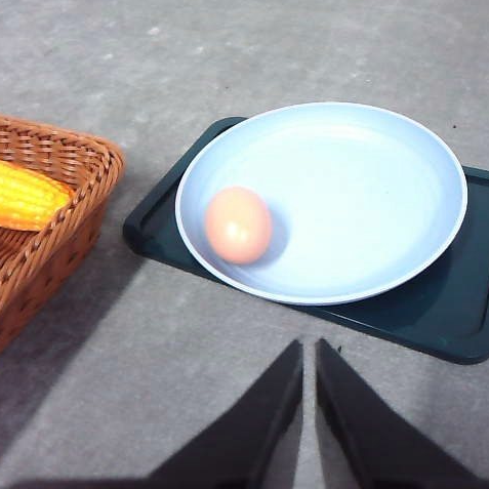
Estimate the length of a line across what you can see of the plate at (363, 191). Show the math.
Actual size ≈ 19.2 cm
Edges: (175, 204), (465, 204)
Apparent size = 465 − 175 = 290 px
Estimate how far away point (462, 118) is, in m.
0.418
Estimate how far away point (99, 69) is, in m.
0.501
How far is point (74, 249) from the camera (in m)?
0.300
